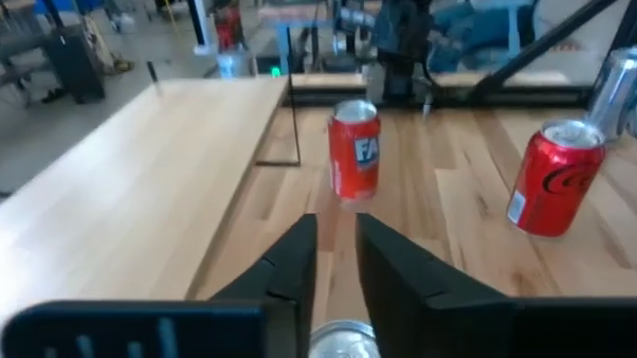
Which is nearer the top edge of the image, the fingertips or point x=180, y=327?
the fingertips
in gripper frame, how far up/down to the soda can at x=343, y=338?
down: 9.7 cm
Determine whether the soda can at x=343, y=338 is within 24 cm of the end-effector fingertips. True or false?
true
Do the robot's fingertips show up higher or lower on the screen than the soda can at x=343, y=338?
higher
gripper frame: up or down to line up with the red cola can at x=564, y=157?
down
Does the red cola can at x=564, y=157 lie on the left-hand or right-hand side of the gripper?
right
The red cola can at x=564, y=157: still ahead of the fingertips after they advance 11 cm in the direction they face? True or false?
true
